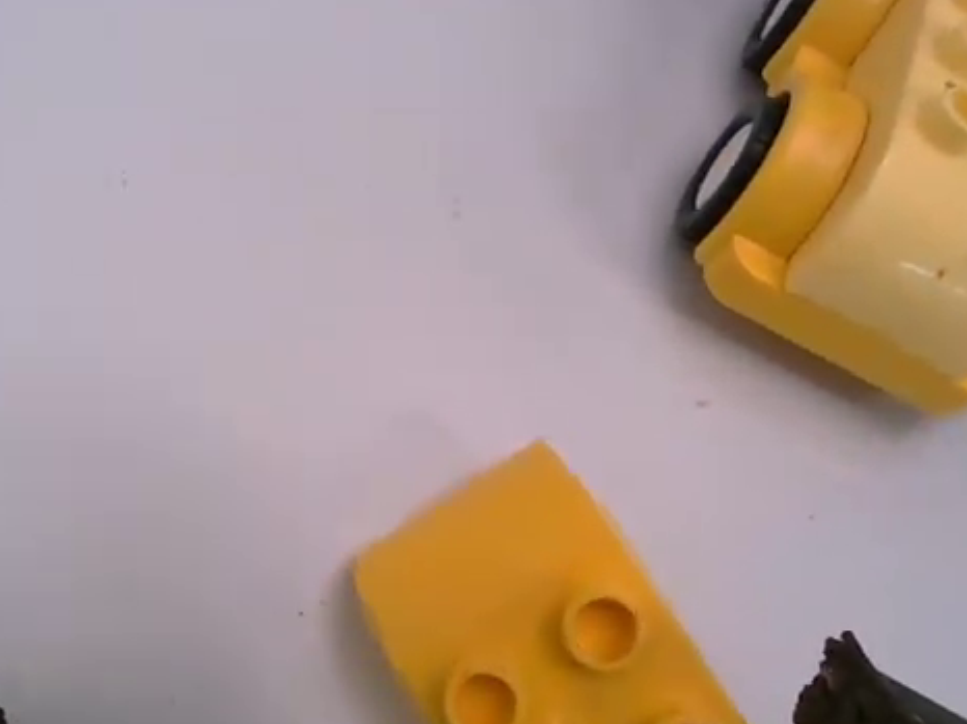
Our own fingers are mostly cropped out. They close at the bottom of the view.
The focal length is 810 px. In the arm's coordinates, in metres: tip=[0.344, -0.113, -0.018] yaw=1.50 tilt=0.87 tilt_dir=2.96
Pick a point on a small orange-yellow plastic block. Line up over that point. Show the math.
Small orange-yellow plastic block: at (536, 623)
Going straight down, the gripper lands at: (373, 717)
Offset right in the picture ≈ 0.017 m
Offset up in the picture ≈ 0.009 m
Picture right, in the arm's axes = (cos(yaw), sin(yaw)) = (cos(1.50), sin(1.50)) = (0.071, 0.997)
Picture up, in the arm's axes = (-sin(yaw), cos(yaw)) = (-0.997, 0.071)
Move = offset right × picture right + offset up × picture up = 0.017 × (0.071, 0.997) + 0.009 × (-0.997, 0.071) = (-0.008, 0.018) m
Target = tip + move = (0.344, -0.113) + (-0.008, 0.018) = (0.336, -0.095) m
Length of the move = √((-0.008)² + 0.018²) = 0.01970 m
Already lined up (within 0.02 m)? 0.01970 < 0.02, so yes
